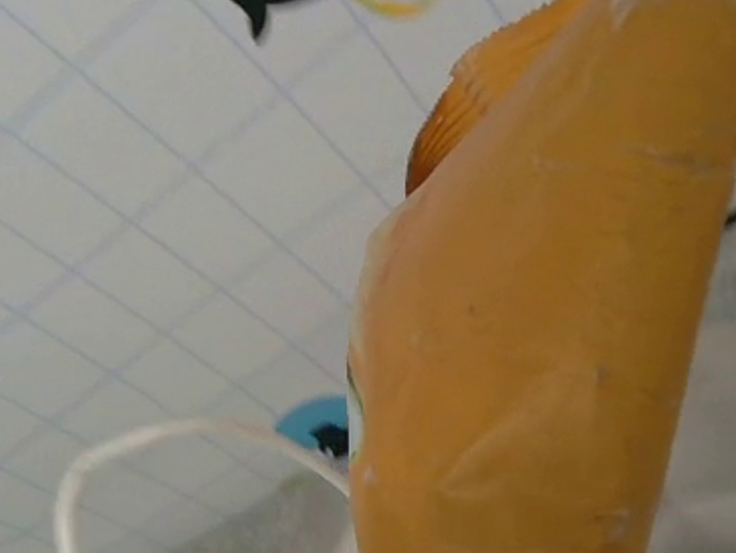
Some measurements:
Input: Report the depth value at the point at (696, 79). Round it.
Output: roughly 6 cm
Input: Which is closer: the point at (289, 467), the point at (204, 69)?
Output: the point at (204, 69)
Input: From the camera, how far is the point at (301, 186)? Round it.
Output: roughly 56 cm
Input: How far into the scene is the point at (208, 136), counting from the camera? Round it.
Output: roughly 53 cm
Input: Judge whether the point at (63, 287) lies more than 110 cm away from the camera.
Output: nope
Input: What's the length of the vector from the point at (301, 186) to the point at (696, 79)? Round it.
Output: roughly 50 cm
